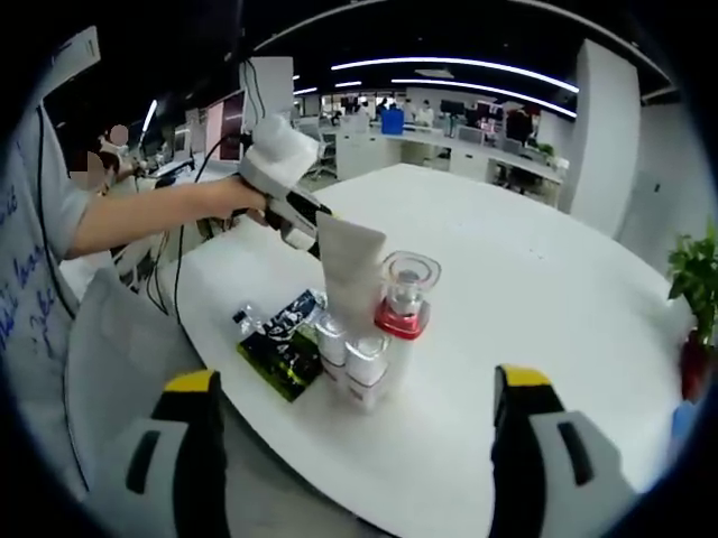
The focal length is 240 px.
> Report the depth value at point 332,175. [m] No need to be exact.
Roughly 3.3 meters.
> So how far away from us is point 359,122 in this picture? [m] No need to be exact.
Roughly 2.6 meters.
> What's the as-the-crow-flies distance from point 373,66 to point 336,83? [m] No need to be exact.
Roughly 1.0 meters.
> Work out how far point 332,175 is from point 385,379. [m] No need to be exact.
Roughly 3.4 meters.
